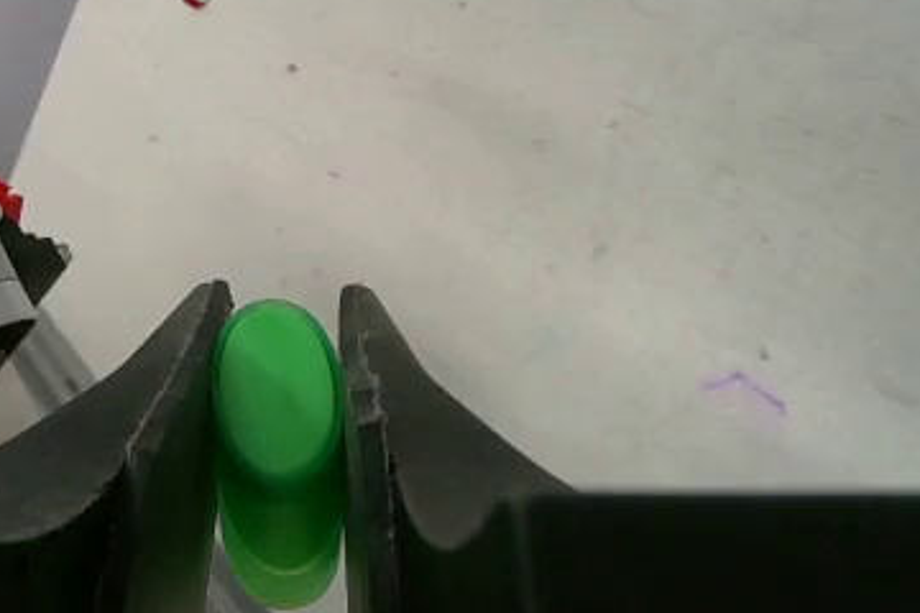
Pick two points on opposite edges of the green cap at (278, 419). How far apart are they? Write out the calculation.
True span ≈ 4.0 cm
Edge pixels: (278, 300), (278, 609)
Apparent span = 609 − 300 = 309 px
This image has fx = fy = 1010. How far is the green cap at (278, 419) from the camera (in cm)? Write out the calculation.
Depth = focal length × true span ÷ apparent span = 1010 × 4.0 ÷ 309 = 13.1 cm
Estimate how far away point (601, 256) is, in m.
0.34
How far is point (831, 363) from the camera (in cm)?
28.0
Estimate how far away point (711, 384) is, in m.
0.30
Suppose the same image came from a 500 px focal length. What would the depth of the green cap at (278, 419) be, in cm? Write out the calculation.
Depth = focal length × true span ÷ apparent span = 500 × 4.0 ÷ 309 = 6.5 cm
